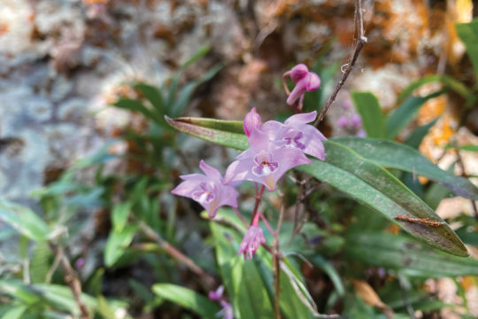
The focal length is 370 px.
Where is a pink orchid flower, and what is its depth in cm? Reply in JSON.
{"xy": [264, 161], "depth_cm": 11.0}
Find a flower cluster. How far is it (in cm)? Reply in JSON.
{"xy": [260, 160], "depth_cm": 11.0}
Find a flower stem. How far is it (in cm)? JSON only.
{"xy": [258, 201], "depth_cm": 12.3}
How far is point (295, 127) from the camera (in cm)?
11.2
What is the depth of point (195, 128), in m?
0.12
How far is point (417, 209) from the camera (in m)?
0.11
